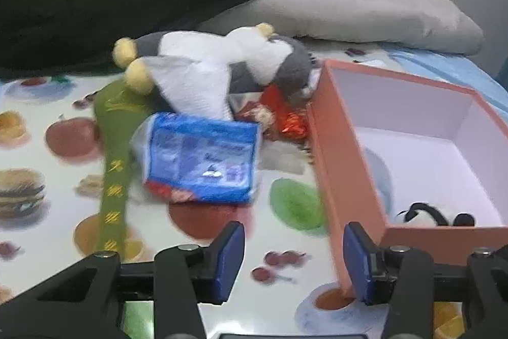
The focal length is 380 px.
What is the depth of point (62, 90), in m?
0.532
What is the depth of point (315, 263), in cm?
41.7
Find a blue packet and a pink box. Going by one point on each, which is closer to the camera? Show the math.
Blue packet: at (195, 159), depth ≈ 45.6 cm
Pink box: at (446, 151), depth ≈ 67.1 cm
Depths: 45.6 < 67.1
Closer to the camera: blue packet
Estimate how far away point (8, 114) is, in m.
0.457
